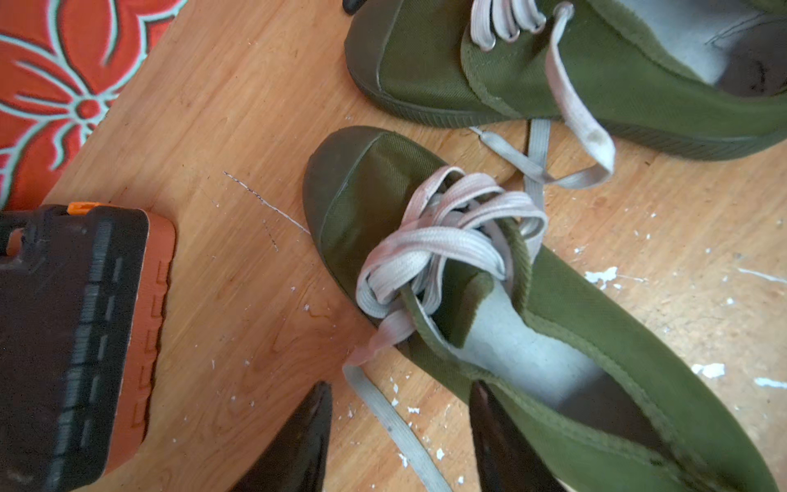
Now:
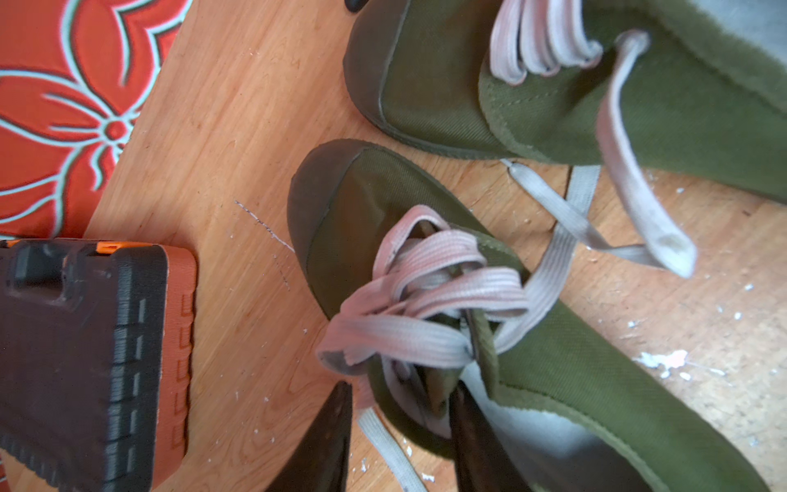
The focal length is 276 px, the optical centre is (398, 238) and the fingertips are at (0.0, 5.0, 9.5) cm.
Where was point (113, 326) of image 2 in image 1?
[83, 282]
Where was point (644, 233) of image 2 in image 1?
[579, 132]
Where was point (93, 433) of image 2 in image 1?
[44, 402]
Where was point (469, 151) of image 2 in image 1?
[451, 111]
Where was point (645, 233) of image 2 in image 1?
[579, 132]
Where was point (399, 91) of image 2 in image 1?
[393, 66]
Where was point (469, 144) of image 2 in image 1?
[452, 101]
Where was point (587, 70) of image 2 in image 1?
[536, 35]
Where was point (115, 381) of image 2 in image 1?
[80, 341]
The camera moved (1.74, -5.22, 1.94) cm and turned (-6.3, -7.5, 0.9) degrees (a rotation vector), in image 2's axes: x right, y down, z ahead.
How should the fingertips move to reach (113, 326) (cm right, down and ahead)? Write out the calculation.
Same point in image 1: (83, 282)
Lens distortion: small
Without the rotation = (83, 282) rotated by (6.3, 7.5, -0.9) degrees = (159, 252)
Parallax in y = 252 − 326 = -74 px
Pixels from centre = 252 − 238 = 14 px
Depth = (focal length × move down − pixels from centre × move ahead) ÷ parallax = (276 × (-5.22) − 14 × 1.94) ÷ (-74) = (-1440.72 − 27.16) ÷ (-74) = -1467.88 ÷ (-74) = 19.8 cm
Right of the camera ≈ -20.5 cm
Down from the camera ≈ 6.0 cm
Offset = (right, down, depth) − fingertips = (-20.5, 6.0, 19.8) − (0.0, 5.0, 9.5) = (-20.5, 1.0, 10.3) cm
Between the fingers? no
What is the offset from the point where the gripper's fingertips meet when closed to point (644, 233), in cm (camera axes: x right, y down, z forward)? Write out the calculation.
Same point in image 1: (579, 132)
Lens distortion: small
Without the rotation = (579, 132) rotated by (6.3, 7.5, -0.9) degrees = (646, 78)
Parallax in y = 78 − 233 = -155 px
Pixels from centre = 78 − 238 = -160 px
Depth = (focal length × move down − pixels from centre × move ahead) ÷ parallax = (276 × (-5.22) − (-160) × 1.94) ÷ (-155) = (-1440.72 − (-310.4)) ÷ (-155) = -1130.32 ÷ (-155) = 7.3 cm
Right of the camera = (x − centre x) × depth ÷ focal length = (644 − 398) × 7.3 ÷ 276 = 6.5 cm
Down from the camera = (y − centre y) × depth ÷ focal length = (233 − 238) × 7.3 ÷ 276 = -0.1 cm
Offset = (right, down, depth) − fingertips = (6.5, -0.1, 7.3) − (0.0, 5.0, 9.5) = (6.5, -5.1, -2.2) cm
Between the fingers? no
